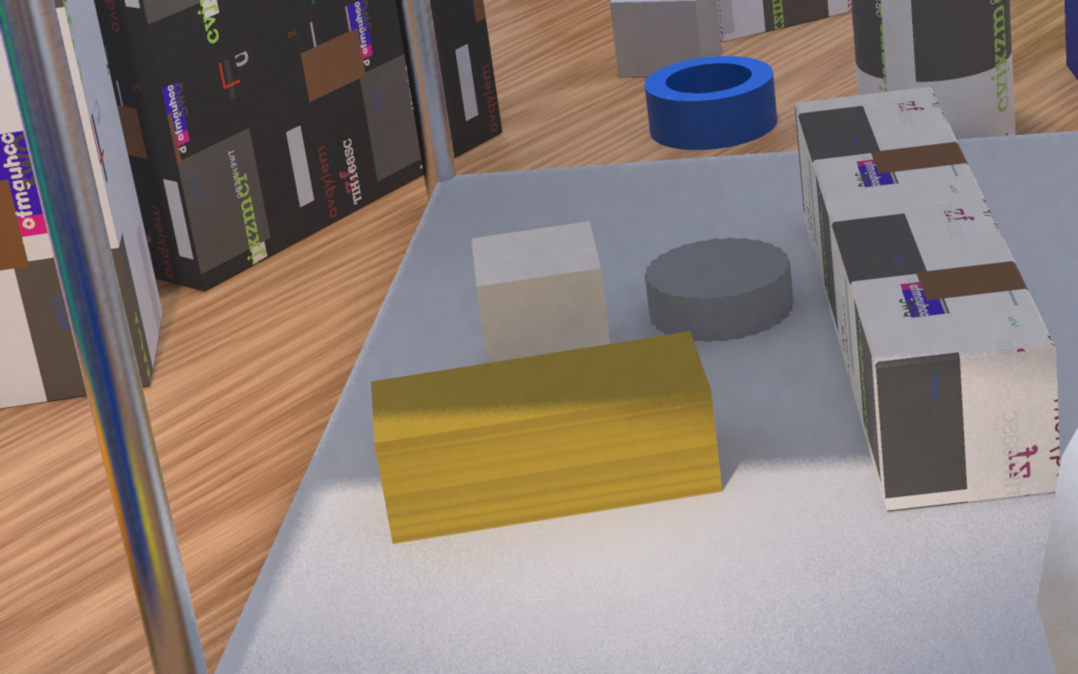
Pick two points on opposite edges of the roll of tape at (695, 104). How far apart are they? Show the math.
True size ≈ 4.7 cm
Edges: (648, 110), (775, 96)
Size in pixels = √((775 - 648)² + (110 - 96)²) = 128 px
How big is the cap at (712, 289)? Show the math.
True size ≈ 4.1 cm
Edges: (647, 297), (791, 281)
Size in pixels = √((791 - 647)² + (297 - 281)²) = 145 px
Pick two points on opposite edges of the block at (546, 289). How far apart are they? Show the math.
True size ≈ 3.4 cm
Edges: (479, 300), (601, 281)
Size in pixels = √((601 - 479)² + (300 - 281)²) = 123 px
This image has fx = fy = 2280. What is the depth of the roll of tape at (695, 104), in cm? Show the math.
Distance from the camera = focal length · true size / size in pixels = 2280 · 4.7 / 128 = 83.7 cm
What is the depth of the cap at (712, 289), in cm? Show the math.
Distance from the camera = focal length · true size / size in pixels = 2280 · 4.1 / 145 = 64.5 cm
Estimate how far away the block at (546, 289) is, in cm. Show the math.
Distance from the camera = focal length · true size / size in pixels = 2280 · 3.4 / 123 = 63.0 cm
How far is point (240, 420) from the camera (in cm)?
67.6
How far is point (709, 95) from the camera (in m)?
0.82
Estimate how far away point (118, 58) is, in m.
0.74
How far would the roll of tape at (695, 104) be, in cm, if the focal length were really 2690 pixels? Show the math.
Distance from the camera = focal length · true size / size in pixels = 2690 · 4.7 / 128 = 98.8 cm
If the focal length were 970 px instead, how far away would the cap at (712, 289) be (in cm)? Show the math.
Distance from the camera = focal length · true size / size in pixels = 970 · 4.1 / 145 = 27.4 cm
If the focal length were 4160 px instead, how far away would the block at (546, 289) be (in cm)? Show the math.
Distance from the camera = focal length · true size / size in pixels = 4160 · 3.4 / 123 = 115.0 cm
